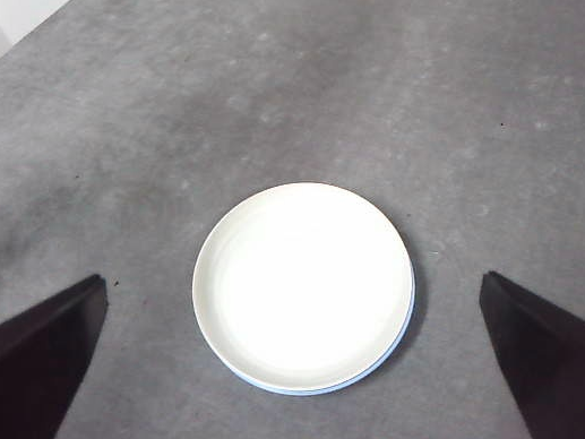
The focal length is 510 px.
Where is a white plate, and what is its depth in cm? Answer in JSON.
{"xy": [403, 325], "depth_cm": 43.5}
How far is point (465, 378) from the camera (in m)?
0.420
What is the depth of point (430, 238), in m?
0.509
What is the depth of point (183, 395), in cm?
44.8
